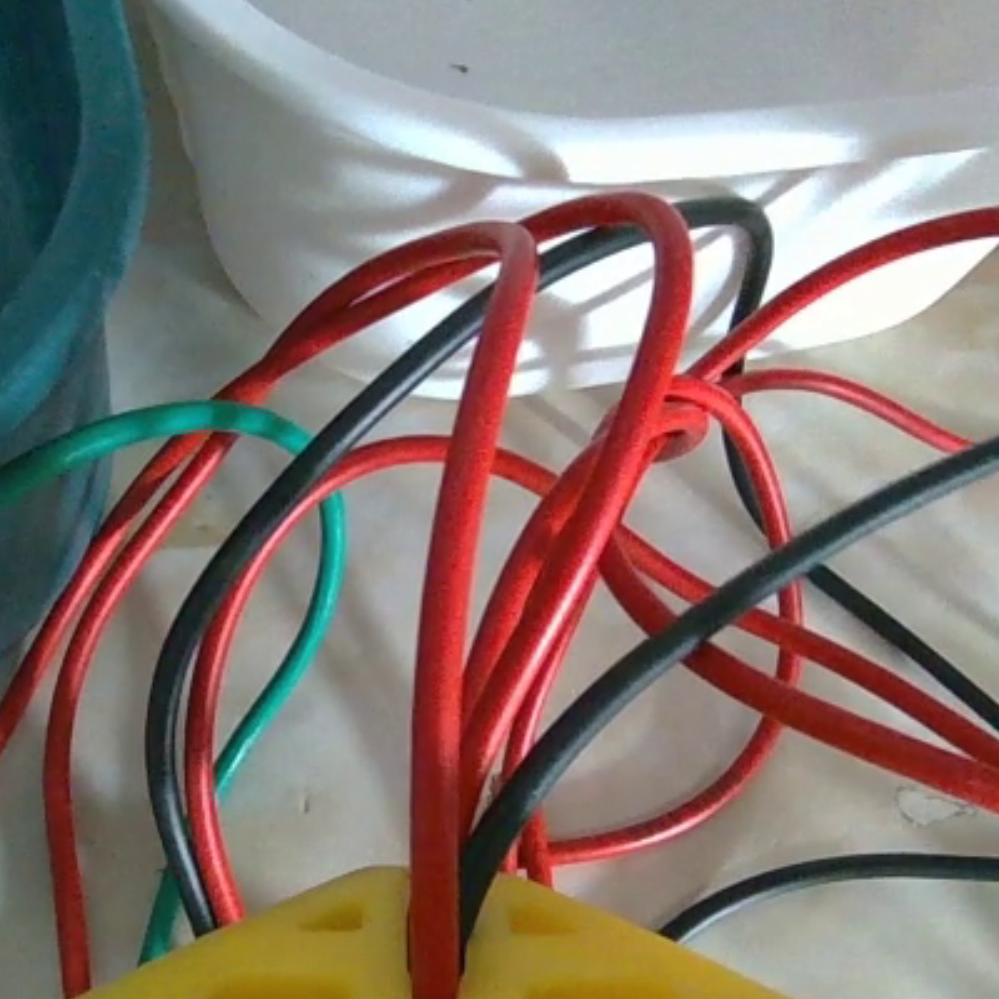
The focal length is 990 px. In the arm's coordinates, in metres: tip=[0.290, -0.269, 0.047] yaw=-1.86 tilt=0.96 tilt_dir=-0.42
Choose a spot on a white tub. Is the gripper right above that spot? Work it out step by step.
White tub: pixel (378, 103)
Going straight down, the gripper lands at: (434, 926)
Gap right in the image: about -0.012 m
Gap up in the image: about 0.072 m
Image right, in the arm's axes = (cos(yaw), sin(yaw)) = (cos(-1.86), sin(-1.86)) = (-0.285, -0.958)
Image up, in the arm's axes = (-sin(yaw), cos(yaw)) = (0.958, -0.285)
Move = gap right * image right + gap up * image up = -0.012 * (-0.285, -0.958) + 0.072 * (0.958, -0.285) = (0.072, -0.009) m
Goal = tip + move = (0.290, -0.269) + (0.072, -0.009) = (0.362, -0.278) m
Length of the move = sqrt(0.072^2 + (-0.009)^2) = 0.073 m
Lined up (within 0.02 m)? 0.073 >= 0.02, so no
